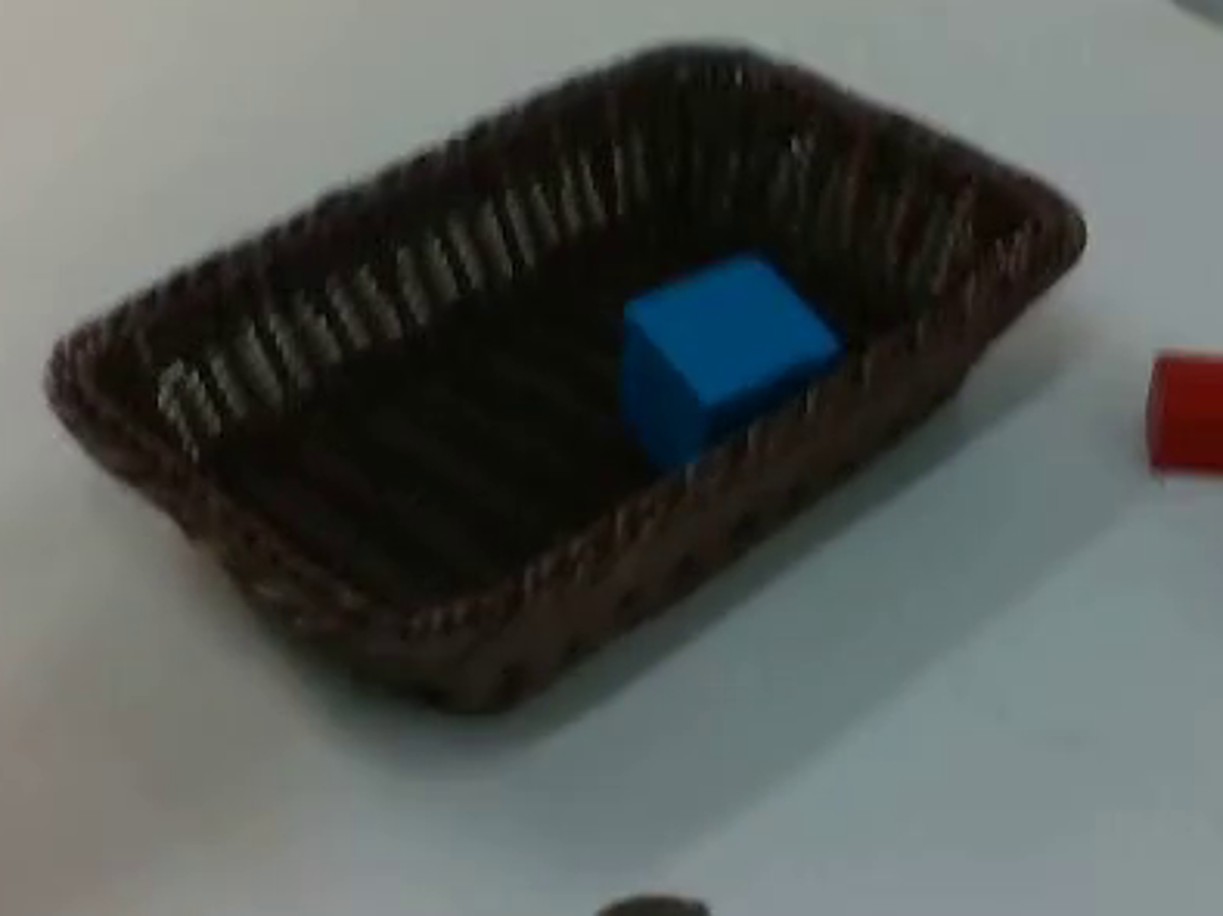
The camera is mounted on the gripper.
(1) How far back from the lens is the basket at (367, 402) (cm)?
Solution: 62.9 cm
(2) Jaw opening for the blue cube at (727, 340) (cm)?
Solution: 6.4 cm
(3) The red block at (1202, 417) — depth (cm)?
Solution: 59.6 cm
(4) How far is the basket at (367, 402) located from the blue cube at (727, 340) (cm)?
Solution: 13.4 cm
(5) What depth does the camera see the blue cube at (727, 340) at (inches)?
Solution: 22.2 in
